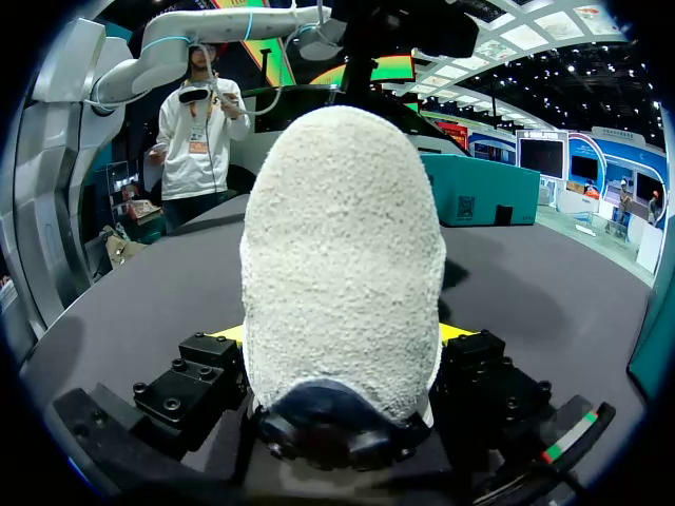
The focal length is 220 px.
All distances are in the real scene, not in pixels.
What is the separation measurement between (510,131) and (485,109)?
109.9 cm

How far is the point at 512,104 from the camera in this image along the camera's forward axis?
4487 mm

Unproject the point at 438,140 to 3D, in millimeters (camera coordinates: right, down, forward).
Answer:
(1228, -1308, 2475)

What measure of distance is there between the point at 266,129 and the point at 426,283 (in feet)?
9.047

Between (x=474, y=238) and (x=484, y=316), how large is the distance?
0.724 feet

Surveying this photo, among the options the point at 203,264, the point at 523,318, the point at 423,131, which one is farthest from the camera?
the point at 423,131

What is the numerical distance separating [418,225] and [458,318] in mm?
141

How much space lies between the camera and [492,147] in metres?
4.927

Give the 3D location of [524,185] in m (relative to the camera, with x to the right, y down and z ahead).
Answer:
(0.428, -0.135, 0.383)

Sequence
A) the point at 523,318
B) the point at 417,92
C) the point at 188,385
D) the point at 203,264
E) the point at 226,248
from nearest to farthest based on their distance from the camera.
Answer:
the point at 188,385, the point at 523,318, the point at 203,264, the point at 226,248, the point at 417,92

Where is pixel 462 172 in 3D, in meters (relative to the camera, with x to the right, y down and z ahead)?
(0.225, -0.132, 0.363)

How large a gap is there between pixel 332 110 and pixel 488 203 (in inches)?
17.69

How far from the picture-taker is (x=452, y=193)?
38.0 centimetres

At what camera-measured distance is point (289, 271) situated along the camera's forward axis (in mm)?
58

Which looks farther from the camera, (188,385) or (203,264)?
(203,264)

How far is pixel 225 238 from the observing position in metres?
0.364

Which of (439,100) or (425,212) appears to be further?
(439,100)

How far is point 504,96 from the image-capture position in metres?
4.299

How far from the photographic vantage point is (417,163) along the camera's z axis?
6.4 centimetres

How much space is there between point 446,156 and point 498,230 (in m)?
0.185

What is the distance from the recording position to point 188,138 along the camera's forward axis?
2.420 feet

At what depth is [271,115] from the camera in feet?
7.352

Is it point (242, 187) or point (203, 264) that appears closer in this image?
point (203, 264)
